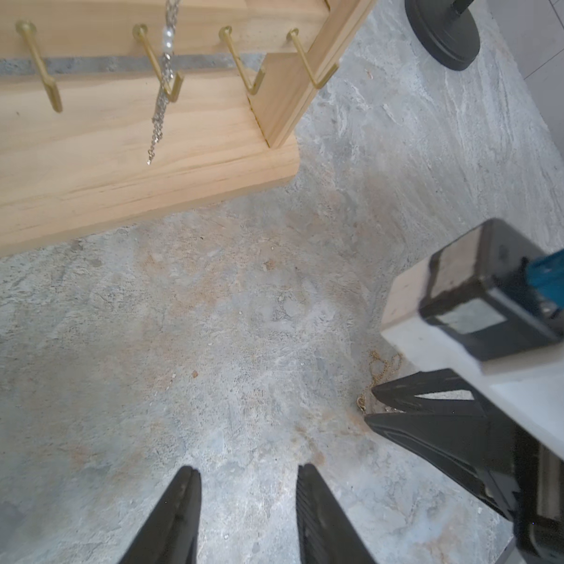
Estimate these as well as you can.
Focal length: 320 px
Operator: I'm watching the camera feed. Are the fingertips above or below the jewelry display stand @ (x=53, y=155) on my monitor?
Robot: The fingertips appear below the jewelry display stand @ (x=53, y=155) in the picture.
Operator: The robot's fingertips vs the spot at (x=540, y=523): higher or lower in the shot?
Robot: In the shot, the robot's fingertips appear higher than the spot at (x=540, y=523).
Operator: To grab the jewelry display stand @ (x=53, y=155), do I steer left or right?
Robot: Left.
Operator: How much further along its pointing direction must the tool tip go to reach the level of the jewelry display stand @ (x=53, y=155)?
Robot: Looks like 12.2 cm.
